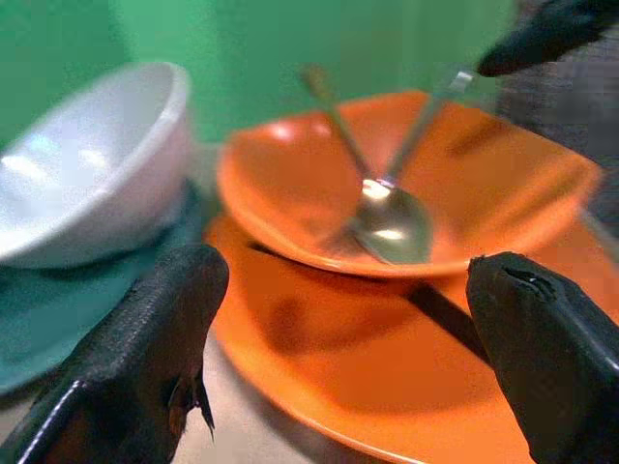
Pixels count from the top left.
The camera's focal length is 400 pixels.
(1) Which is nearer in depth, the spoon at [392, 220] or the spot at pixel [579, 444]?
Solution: Pretty sure it's the spot at pixel [579, 444].
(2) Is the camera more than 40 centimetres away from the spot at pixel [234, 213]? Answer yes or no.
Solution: no
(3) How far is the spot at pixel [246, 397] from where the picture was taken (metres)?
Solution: Its depth is about 0.168 metres.
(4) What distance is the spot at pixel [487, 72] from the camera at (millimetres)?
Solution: Roughly 187 millimetres from the viewpoint.
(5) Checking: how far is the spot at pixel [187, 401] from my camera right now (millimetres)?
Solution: Close to 76 millimetres.
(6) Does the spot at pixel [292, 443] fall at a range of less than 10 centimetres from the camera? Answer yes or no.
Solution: no
